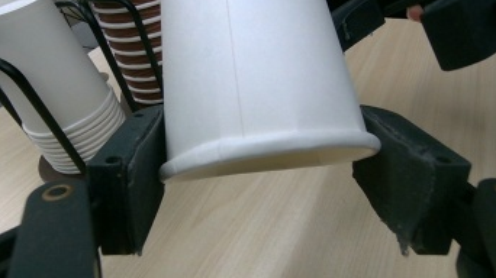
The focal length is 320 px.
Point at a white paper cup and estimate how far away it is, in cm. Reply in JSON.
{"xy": [263, 107], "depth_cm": 6.6}
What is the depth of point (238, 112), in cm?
6.7
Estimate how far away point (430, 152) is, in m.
0.064
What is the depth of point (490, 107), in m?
0.264
